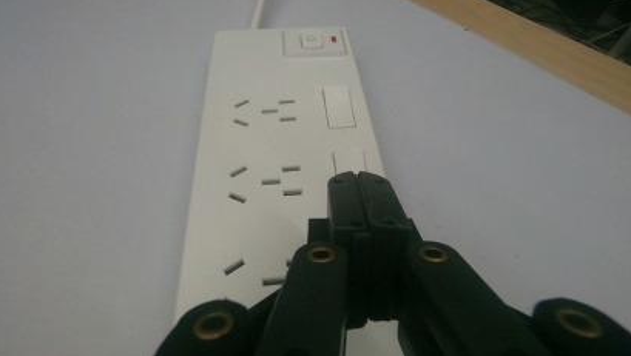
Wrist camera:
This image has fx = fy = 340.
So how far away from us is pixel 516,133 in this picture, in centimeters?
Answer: 20.3 cm
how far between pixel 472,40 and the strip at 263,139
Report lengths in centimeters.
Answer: 20.1 cm
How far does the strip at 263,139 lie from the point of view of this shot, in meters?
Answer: 0.162 m
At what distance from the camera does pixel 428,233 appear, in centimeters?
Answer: 16.1 cm
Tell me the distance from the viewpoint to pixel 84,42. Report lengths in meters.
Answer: 0.247 m
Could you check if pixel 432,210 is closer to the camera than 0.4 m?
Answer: yes
